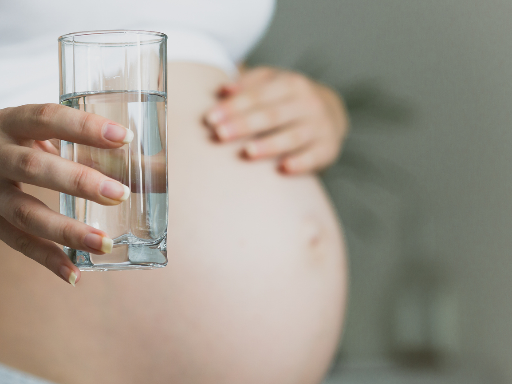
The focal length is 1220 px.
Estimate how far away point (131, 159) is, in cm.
69.3
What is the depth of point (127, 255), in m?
0.705
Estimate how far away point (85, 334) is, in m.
0.971
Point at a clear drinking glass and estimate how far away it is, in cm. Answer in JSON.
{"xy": [136, 164], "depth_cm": 69.6}
